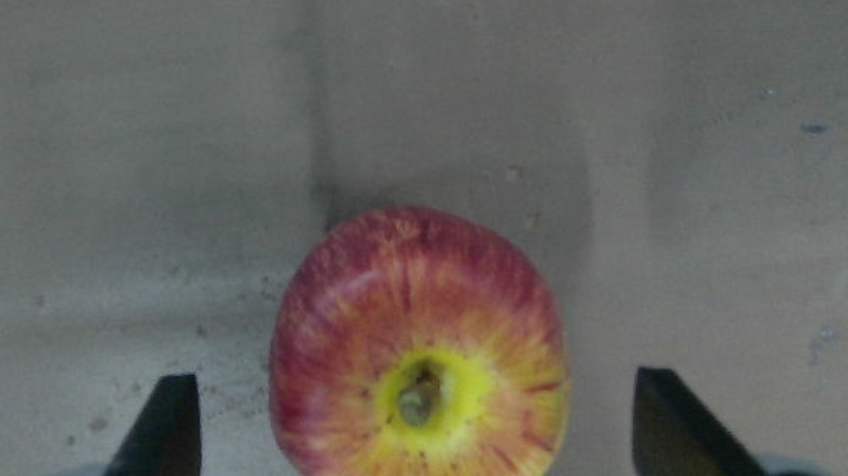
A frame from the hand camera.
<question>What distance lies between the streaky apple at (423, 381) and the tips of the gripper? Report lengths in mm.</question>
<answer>It's 19 mm.</answer>
